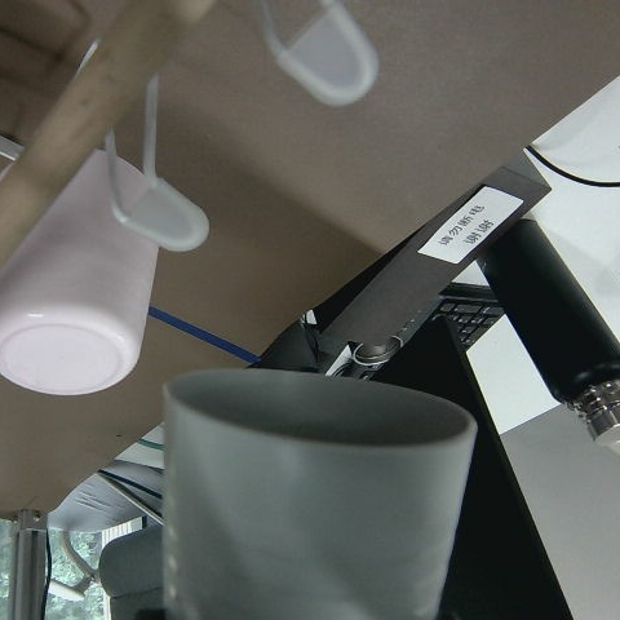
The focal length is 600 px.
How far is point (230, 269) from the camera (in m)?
0.443
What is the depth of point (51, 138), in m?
0.141
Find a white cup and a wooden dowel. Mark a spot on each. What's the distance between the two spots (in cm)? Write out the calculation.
White cup: pixel (313, 485), depth ≈ 11.5 cm
Wooden dowel: pixel (150, 26), depth ≈ 12.4 cm
Difference across the image ≈ 9.8 cm
Depth difference = 12.4 - 11.5 = 0.9 cm
Total distance = sqrt(difference across the image^2 + depth difference^2) = sqrt(9.8^2 + 0.9^2) = 9.8 cm
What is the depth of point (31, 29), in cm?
28.7
